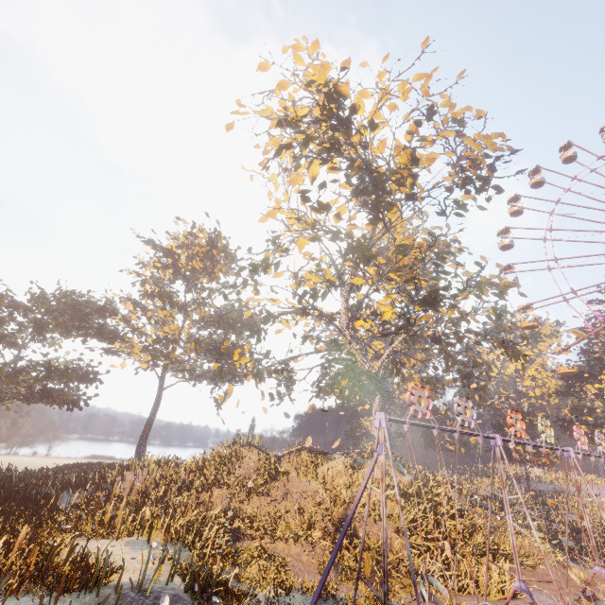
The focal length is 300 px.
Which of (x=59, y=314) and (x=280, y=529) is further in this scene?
(x=59, y=314)

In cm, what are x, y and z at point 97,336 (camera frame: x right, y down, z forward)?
(-2139, 351, 3161)

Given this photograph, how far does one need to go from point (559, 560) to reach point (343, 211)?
81.7 feet

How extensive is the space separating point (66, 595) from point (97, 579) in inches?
27.6

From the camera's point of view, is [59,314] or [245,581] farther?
[59,314]

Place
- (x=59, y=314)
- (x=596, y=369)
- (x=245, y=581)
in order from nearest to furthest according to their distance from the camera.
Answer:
(x=245, y=581) < (x=59, y=314) < (x=596, y=369)

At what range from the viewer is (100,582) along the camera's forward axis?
805 cm

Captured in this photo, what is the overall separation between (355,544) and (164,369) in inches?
1283

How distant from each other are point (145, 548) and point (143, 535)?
1.84 meters

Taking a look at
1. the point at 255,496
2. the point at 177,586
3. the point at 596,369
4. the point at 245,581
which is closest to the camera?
the point at 177,586

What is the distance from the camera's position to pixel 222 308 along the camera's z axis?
163 ft

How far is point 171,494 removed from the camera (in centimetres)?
1777

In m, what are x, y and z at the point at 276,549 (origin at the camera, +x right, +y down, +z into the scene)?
(-1.37, 13.01, 15.92)

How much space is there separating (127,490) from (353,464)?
1473 centimetres

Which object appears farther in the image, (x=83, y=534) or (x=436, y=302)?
(x=436, y=302)

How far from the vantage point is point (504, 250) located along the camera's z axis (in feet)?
128

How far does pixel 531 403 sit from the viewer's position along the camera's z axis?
2697 inches

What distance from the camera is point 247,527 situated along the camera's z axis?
17.1m

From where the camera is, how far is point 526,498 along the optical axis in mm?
39562

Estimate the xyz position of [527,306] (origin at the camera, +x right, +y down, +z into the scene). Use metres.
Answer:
(25.69, 0.48, 34.47)

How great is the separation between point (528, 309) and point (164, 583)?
40.6 m

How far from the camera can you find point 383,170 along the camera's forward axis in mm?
17656

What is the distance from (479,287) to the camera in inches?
800
